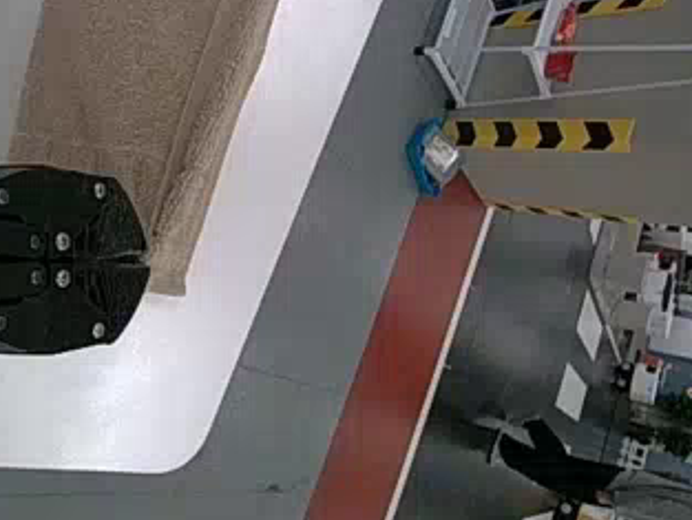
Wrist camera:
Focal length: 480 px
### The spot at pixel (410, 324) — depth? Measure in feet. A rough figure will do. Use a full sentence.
In camera coordinates, the spot at pixel (410, 324) has a depth of 8 feet.

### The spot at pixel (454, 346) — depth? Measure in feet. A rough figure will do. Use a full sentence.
In camera coordinates, the spot at pixel (454, 346) has a depth of 10 feet.

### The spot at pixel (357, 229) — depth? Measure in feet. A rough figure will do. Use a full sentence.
In camera coordinates, the spot at pixel (357, 229) has a depth of 6 feet.

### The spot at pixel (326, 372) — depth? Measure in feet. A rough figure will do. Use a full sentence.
In camera coordinates, the spot at pixel (326, 372) has a depth of 7 feet.

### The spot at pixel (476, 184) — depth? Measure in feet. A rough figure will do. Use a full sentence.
In camera coordinates, the spot at pixel (476, 184) has a depth of 9 feet.

